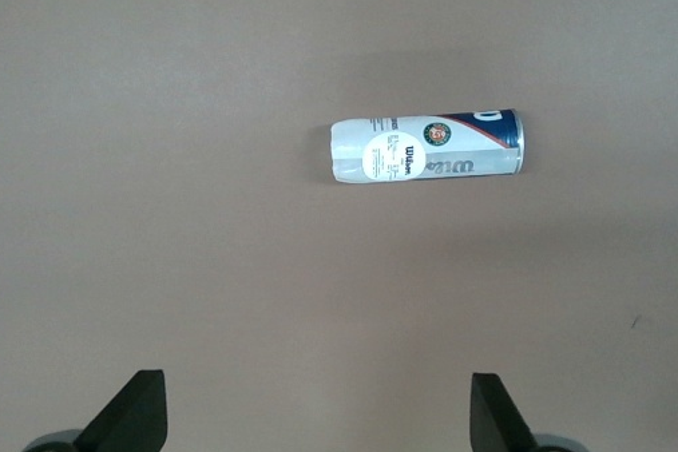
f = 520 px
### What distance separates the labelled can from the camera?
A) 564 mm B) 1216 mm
A)

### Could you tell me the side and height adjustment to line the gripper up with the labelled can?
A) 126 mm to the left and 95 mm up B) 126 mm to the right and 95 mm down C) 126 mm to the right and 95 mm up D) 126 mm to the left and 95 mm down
C)

